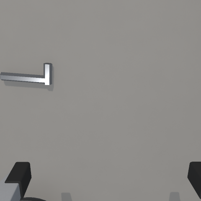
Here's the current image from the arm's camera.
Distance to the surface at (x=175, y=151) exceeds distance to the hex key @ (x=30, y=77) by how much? 0.035 m
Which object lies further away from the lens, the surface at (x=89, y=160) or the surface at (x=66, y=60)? the surface at (x=89, y=160)
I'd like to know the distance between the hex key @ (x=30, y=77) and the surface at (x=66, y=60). 0.034 m
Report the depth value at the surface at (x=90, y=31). 0.182 m
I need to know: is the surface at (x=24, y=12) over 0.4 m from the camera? no
